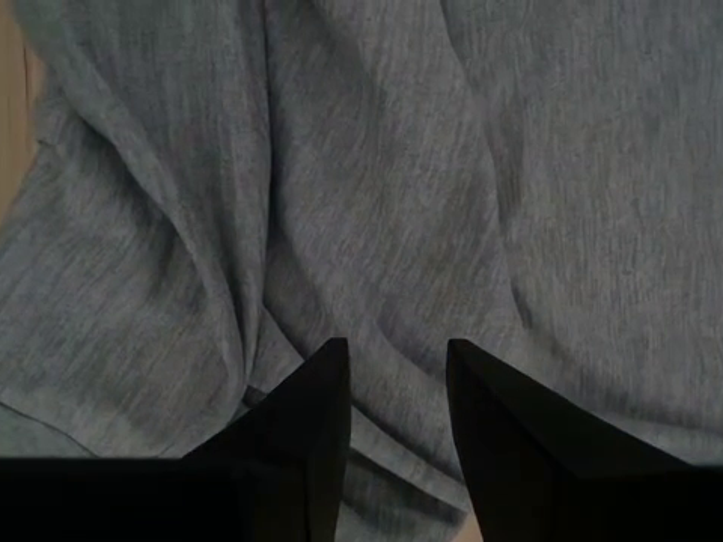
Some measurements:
Input: What is the distance between the camera and the spot at pixel (547,164), in cm? Just the number.
Output: 15.1
Input: The spot at pixel (546,520) or the spot at pixel (708,359), which one's closer?
Output: spot at pixel (546,520)
Input: how far away is the spot at pixel (580,173) from the camera in this shot
I need it in cm. Just the number.
Output: 15.2
